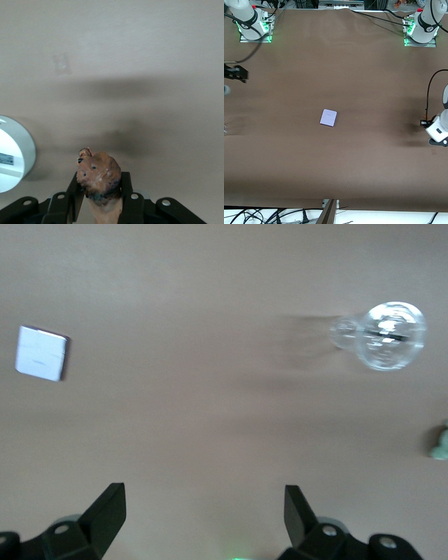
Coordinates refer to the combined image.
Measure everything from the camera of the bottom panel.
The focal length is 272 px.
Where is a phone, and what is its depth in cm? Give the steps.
Pixel: (42, 353)
Edges: (17, 348), (66, 359)
Apparent span = sqrt((66 - 17)^2 + (359 - 348)^2) = 50 px
Physical span: about 8.9 cm
Distance = focal length * physical span / apparent span = 272 * 8.9 / 50 = 48.4 cm
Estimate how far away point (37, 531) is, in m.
0.609
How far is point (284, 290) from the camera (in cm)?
49.6
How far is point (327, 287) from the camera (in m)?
0.499
